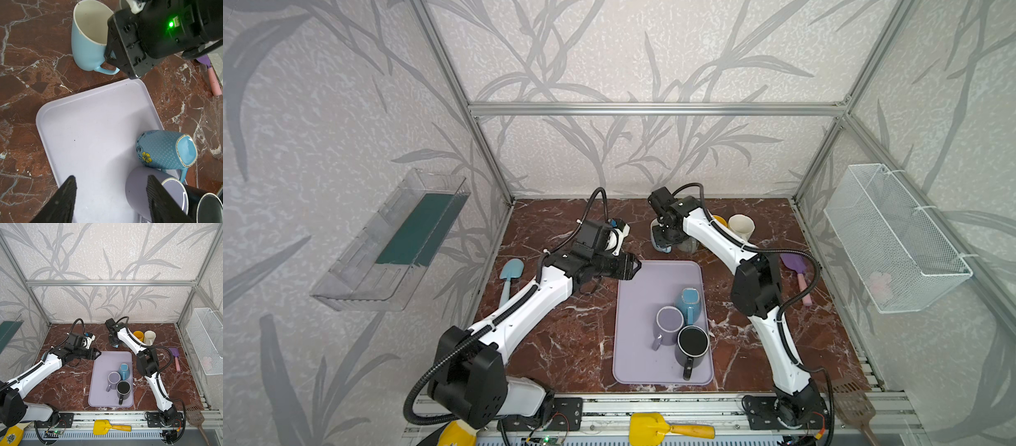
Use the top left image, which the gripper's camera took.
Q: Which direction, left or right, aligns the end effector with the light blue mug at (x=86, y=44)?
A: left
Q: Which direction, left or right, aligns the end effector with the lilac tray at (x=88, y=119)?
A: left
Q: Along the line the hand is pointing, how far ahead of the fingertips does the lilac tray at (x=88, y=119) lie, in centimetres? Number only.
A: 17.5
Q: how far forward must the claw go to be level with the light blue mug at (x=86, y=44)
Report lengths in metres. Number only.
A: 0.169
